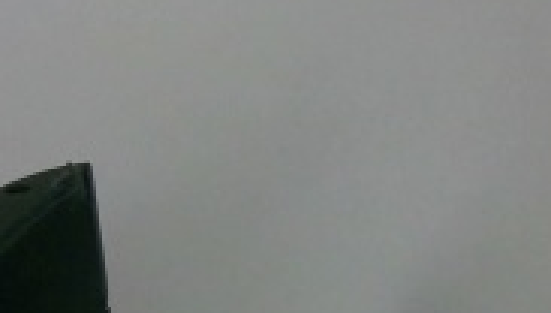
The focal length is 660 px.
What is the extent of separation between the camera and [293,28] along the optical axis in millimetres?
243

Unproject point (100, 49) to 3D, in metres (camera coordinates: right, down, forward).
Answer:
(-0.061, -0.038, 0.241)

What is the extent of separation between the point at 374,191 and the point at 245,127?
0.048 metres

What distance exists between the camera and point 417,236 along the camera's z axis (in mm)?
184

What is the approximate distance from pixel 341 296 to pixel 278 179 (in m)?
0.043

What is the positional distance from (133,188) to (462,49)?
124mm

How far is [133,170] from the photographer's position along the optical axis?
205 millimetres

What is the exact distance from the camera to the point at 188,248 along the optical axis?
0.612ft

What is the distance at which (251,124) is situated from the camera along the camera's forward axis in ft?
0.703

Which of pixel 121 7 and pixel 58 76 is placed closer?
pixel 58 76

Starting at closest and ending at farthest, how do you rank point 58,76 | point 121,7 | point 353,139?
point 353,139 < point 58,76 < point 121,7

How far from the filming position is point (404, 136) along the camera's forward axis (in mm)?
208

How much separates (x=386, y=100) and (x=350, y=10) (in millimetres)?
49

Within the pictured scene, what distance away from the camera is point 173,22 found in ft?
0.816

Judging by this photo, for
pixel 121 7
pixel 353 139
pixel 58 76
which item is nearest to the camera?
pixel 353 139

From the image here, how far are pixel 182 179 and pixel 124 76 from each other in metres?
0.051

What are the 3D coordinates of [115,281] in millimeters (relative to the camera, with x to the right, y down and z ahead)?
(-42, 33, 182)

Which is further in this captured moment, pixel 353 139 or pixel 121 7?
pixel 121 7

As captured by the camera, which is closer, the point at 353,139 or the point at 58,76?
the point at 353,139

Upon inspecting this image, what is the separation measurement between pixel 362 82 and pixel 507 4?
0.241 feet

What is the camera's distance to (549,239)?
18.1 centimetres

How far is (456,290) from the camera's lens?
6.81 inches

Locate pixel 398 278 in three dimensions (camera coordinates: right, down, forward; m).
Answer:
(0.034, 0.033, 0.176)
